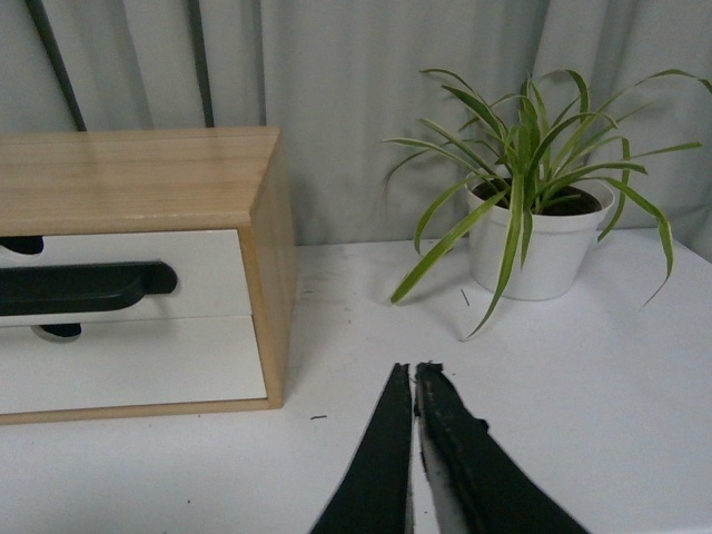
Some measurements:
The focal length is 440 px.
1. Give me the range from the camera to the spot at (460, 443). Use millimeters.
72 mm
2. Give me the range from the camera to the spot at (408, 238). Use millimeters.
725 mm
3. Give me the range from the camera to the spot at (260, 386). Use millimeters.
415 mm
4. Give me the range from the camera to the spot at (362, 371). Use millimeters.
480 mm
